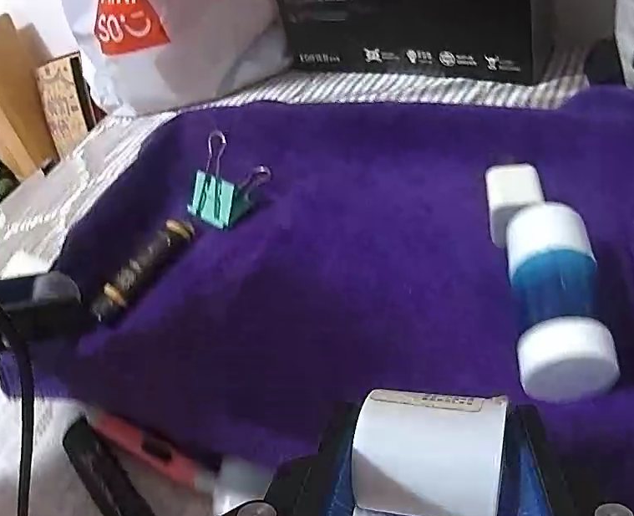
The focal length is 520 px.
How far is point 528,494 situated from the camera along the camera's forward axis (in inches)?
3.33

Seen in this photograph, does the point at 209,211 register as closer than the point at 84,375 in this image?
No

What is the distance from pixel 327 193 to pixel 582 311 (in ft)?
0.568

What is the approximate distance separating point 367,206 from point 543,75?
0.188m

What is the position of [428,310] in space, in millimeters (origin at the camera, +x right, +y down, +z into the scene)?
(49, 23, 223)

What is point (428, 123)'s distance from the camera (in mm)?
280

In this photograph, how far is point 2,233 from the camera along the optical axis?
0.435 m

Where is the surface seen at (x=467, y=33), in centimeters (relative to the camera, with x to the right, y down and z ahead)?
(10.1, -16.4, 33.4)

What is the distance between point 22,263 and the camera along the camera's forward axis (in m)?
0.371

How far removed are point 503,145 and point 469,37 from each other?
12.3cm

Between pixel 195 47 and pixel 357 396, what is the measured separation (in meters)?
0.327

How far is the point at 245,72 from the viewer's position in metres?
0.438

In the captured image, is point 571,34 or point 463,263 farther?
point 571,34

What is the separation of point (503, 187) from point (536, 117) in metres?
0.057

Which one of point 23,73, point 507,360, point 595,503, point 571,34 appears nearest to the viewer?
point 595,503

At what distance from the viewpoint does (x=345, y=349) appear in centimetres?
22.3

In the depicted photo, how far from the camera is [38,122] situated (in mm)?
848

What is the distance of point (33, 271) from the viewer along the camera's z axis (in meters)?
0.357

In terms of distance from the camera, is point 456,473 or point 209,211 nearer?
point 456,473

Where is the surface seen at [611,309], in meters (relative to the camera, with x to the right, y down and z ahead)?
(0.123, 0.021, 0.190)

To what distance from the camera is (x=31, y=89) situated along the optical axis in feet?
2.674

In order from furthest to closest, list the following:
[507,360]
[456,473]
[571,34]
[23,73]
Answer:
[23,73] > [571,34] > [507,360] > [456,473]

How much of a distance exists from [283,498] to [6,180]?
127.9cm
